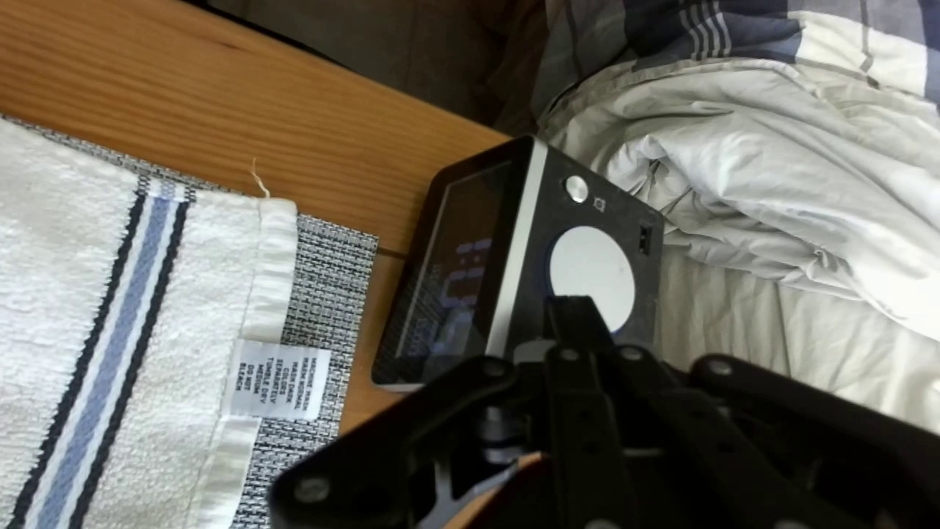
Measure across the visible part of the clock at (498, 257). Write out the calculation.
Actual span: about 10.9 cm
Endpoints: (400, 275), (662, 227)
Span in pixels = sqrt((662 - 400)^2 + (275 - 227)^2) = 266 px
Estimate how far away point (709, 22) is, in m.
0.54
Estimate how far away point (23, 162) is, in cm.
16.7
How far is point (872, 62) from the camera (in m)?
0.51
